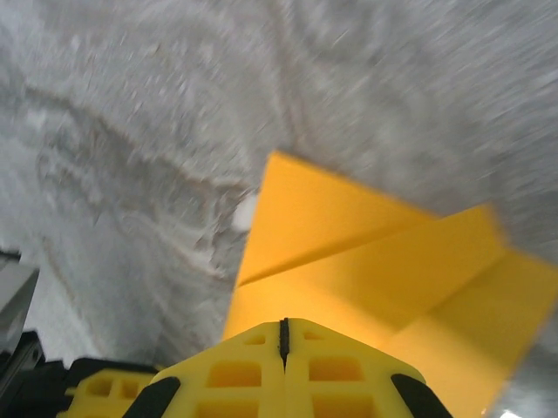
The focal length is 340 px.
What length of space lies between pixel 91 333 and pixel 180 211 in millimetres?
136

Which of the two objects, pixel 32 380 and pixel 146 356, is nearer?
pixel 32 380

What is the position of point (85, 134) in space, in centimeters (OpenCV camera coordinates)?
(-12.5, -4.8, 21.6)

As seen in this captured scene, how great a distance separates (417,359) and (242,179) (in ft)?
0.295

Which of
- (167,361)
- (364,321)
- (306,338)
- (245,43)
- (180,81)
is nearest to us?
(306,338)

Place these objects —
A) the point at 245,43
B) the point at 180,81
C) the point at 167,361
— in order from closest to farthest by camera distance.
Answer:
the point at 245,43
the point at 180,81
the point at 167,361

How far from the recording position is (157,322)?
0.186m

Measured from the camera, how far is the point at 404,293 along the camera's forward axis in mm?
102

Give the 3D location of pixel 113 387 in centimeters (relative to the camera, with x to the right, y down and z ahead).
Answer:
(-7.6, 8.1, 15.3)

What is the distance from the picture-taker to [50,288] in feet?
0.891

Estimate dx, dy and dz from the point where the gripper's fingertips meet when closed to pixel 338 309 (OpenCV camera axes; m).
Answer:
(0.019, -0.001, 0.022)

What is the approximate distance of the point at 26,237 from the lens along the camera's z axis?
292 mm

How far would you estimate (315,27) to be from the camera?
11.7cm

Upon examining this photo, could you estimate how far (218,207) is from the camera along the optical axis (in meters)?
0.151

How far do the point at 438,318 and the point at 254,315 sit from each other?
7.3 cm

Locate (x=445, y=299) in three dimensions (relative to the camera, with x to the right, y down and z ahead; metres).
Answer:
(0.047, 0.025, 0.095)

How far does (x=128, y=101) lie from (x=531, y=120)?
0.182m

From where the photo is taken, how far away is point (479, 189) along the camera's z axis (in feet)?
0.301

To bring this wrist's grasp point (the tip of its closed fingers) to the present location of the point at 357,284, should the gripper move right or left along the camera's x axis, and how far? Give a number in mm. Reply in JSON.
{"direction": "right", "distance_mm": 24}

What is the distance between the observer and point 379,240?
0.107 metres

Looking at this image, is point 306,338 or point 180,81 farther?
point 180,81

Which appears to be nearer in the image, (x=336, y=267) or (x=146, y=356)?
(x=336, y=267)

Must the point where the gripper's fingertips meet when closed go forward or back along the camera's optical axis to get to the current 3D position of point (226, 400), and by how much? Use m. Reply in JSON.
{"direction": "back", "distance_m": 0.035}

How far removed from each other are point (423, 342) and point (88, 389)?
14.1 cm

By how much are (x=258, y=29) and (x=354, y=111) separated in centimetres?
5.4

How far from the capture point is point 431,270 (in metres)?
0.097

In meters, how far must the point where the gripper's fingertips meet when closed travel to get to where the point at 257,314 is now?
0.048
